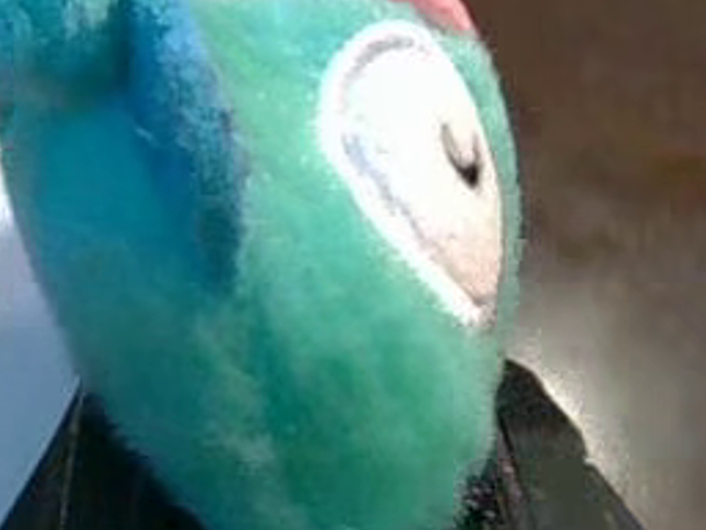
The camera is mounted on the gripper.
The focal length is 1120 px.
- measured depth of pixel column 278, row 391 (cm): 6.6
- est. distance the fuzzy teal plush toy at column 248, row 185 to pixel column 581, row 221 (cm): 10.4
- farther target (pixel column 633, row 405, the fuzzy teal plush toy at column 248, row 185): pixel column 633, row 405
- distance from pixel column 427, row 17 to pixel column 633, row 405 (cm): 7.8
